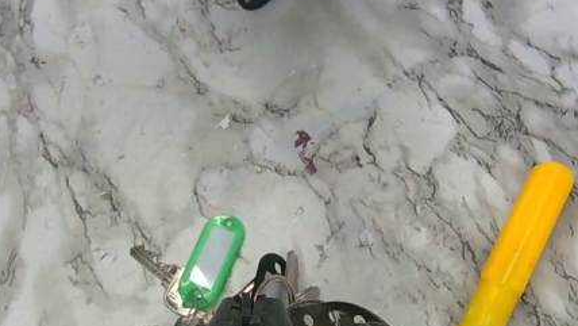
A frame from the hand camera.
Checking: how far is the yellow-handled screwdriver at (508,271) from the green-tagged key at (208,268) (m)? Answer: about 0.136 meters
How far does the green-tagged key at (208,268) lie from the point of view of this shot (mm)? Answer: about 260 millimeters
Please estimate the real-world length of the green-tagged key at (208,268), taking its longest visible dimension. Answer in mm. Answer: about 49 millimeters
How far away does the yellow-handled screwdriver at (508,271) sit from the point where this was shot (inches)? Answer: about 7.9 inches
